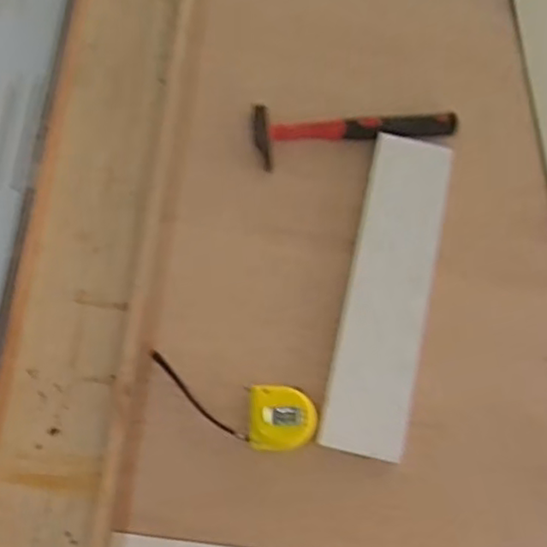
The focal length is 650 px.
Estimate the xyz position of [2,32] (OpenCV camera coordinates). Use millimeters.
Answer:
(-346, -294, 875)

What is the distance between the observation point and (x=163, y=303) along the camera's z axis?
734 mm

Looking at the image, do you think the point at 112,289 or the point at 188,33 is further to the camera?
the point at 188,33

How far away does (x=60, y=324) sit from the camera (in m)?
0.680

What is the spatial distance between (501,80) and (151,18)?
450mm

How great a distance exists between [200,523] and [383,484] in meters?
0.199

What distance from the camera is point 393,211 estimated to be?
31.87 inches

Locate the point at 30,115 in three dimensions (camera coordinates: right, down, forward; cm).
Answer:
(-29.9, -18.4, 82.4)

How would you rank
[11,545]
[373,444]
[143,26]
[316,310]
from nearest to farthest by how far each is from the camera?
[11,545]
[373,444]
[316,310]
[143,26]

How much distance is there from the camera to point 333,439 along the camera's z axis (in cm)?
67.6

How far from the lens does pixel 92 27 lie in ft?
2.794

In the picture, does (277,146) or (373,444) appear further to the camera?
(277,146)

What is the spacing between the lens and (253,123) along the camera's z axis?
0.851 m

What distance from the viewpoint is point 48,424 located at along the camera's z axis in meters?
0.636

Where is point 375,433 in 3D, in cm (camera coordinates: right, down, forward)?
(10.7, 17.2, 67.9)

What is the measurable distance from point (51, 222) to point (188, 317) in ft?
0.608

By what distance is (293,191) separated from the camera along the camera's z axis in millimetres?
843

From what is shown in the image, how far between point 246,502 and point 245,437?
6.9 centimetres

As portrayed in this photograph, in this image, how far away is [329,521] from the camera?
649mm

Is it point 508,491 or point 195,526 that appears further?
point 508,491

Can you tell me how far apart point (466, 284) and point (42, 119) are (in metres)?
0.550

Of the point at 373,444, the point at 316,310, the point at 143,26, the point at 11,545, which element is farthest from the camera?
the point at 143,26

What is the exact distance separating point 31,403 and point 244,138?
1.357 feet
